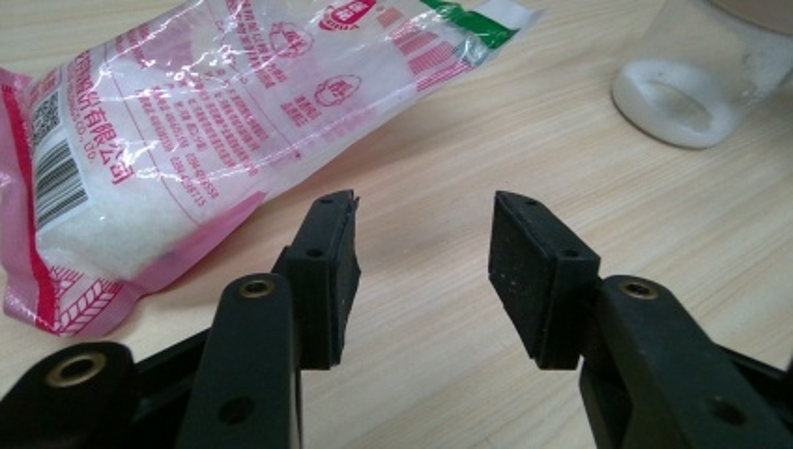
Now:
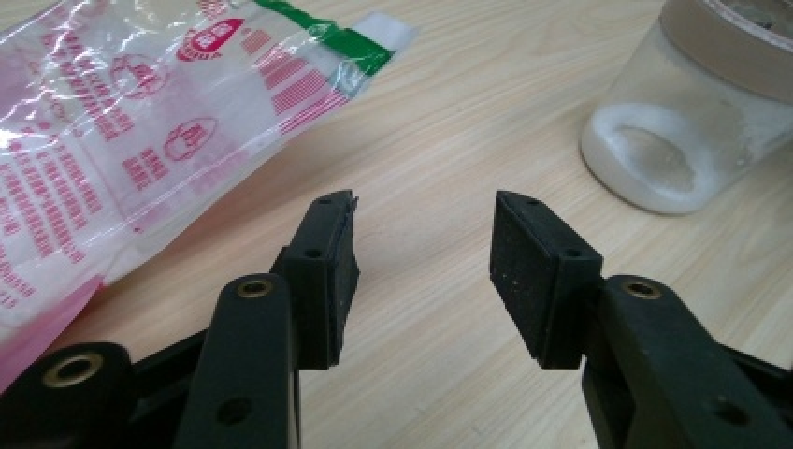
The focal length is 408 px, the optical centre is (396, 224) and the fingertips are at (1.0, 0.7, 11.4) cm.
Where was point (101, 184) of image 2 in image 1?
[266, 120]
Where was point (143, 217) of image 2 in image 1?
[304, 146]
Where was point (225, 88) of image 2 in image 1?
[364, 53]
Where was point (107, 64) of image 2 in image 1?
[268, 28]
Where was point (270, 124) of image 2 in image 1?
[408, 81]
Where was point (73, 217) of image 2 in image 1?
[247, 143]
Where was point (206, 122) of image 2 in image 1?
[349, 78]
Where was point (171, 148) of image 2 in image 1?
[320, 97]
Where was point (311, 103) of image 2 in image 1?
[443, 68]
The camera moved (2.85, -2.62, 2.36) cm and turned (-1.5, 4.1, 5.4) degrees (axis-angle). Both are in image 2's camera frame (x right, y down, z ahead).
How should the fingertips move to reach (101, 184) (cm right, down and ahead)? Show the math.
Same point in image 1: (266, 120)
Lens distortion: small
Corrected for the turn = (266, 120) rotated by (1.5, -4.1, -5.4) degrees = (222, 120)
Disparity in x = 222 − 101 = 121 px
Pixels from centre = 222 − 396 = -174 px
Depth = (focal length × move right − pixels from centre × move ahead) / disparity = (408 × 2.85 − (-174) × 2.36) / 121 = (1162.8 − (-410.64)) / 121 = 1573.44 / 121 = 13.0 cm
Right of the camera = (x − centre x) × depth / focal length = (101 − 396) × 13.0 / 408 = -9.4 cm
Down from the camera = (y − centre y) × depth / focal length = (184 − 224) × 13.0 / 408 = -1.3 cm
From the fingertips = (right, down, depth) − fingertips = (-9.4, -1.3, 13.0) − (1.0, 0.7, 11.4) = (-10.4, -2.0, 1.6) cm
Is that point where the fingertips would close? no
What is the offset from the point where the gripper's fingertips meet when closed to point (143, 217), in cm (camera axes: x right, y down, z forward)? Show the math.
Same point in image 1: (304, 146)
Lens distortion: small
Corrected for the turn = (304, 146) rotated by (1.5, -4.1, -5.4) degrees = (265, 144)
Disparity in x = 265 − 143 = 122 px
Pixels from centre = 265 − 396 = -131 px
Depth = (focal length × move right − pixels from centre × move ahead) / disparity = (408 × 2.85 − (-131) × 2.36) / 122 = (1162.8 − (-309.16)) / 122 = 1471.96 / 122 = 12.1 cm
Right of the camera = (x − centre x) × depth / focal length = (143 − 396) × 12.1 / 408 = -7.5 cm
Down from the camera = (y − centre y) × depth / focal length = (217 − 224) × 12.1 / 408 = -0.2 cm
From the fingertips = (right, down, depth) − fingertips = (-7.5, -0.2, 12.1) − (1.0, 0.7, 11.4) = (-8.5, -0.9, 0.7) cm
Is that point where the fingertips would close? no
